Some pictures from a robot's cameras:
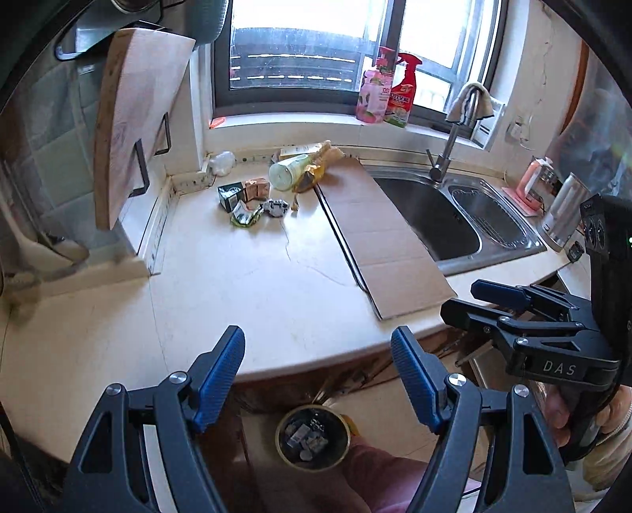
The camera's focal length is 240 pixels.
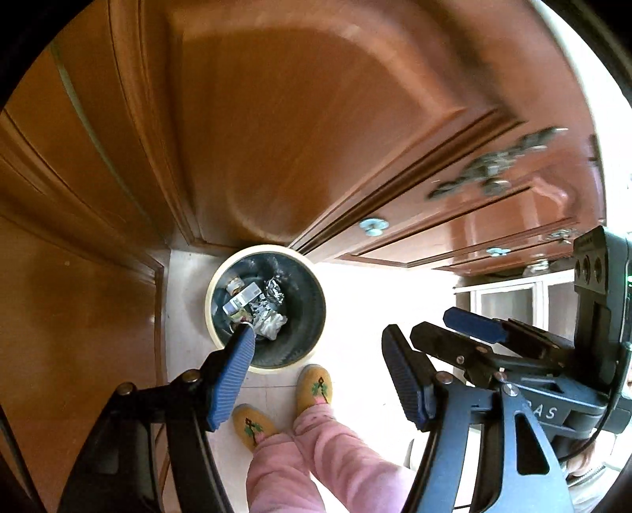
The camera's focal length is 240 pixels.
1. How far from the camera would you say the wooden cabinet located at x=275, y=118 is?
About 15.2cm.
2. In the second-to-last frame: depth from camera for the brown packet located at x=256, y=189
About 48.3cm.
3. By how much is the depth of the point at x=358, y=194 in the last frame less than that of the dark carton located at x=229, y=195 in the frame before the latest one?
18.7cm.
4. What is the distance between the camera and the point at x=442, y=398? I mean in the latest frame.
About 6.3cm.
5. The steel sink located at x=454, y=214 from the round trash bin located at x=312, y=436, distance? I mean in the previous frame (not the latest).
About 94.5cm.
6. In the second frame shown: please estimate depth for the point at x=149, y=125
About 14.2cm.
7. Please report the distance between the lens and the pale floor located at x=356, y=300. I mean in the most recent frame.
About 76.0cm.
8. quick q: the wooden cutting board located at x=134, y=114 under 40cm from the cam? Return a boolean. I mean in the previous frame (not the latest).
True
